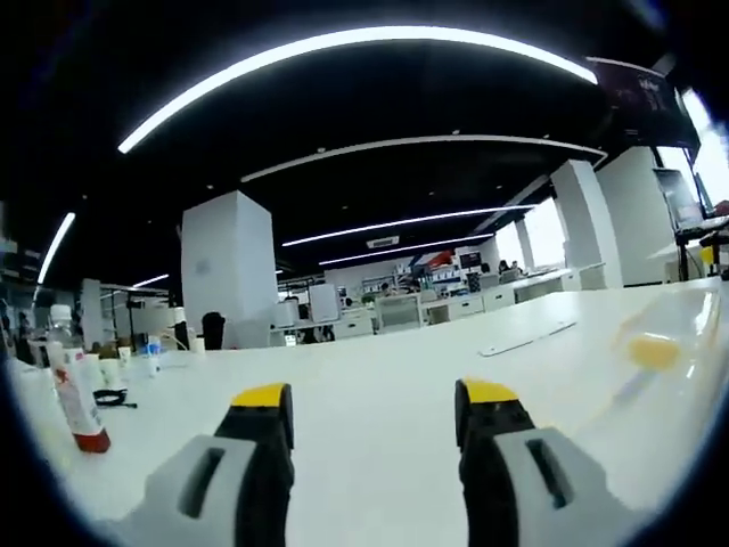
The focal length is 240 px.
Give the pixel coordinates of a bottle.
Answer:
(75,382)

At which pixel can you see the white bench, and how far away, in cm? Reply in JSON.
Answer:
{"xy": [377, 365], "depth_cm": 57.2}

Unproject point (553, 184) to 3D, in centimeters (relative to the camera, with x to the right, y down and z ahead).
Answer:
(353.0, -170.4, 342.5)

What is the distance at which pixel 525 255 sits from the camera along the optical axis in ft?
15.694

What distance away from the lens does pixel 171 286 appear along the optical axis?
2692 millimetres

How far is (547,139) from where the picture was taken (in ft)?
7.744

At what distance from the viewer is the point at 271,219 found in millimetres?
3690

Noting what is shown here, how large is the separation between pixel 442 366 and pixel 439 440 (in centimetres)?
26.8

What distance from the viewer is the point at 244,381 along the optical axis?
0.517 m

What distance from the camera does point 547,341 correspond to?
1.341ft

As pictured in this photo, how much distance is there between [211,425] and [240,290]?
8.319 ft

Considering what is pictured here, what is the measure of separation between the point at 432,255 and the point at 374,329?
9.602ft

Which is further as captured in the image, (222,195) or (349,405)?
(222,195)

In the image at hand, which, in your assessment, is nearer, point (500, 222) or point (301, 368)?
point (301, 368)

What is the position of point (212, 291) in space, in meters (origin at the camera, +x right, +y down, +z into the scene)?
(-1.949, 0.233, 2.504)

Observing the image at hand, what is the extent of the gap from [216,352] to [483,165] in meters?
4.078

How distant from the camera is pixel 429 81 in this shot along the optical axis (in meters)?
1.793

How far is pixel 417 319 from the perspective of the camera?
2318 mm

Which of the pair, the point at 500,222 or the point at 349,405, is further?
the point at 500,222
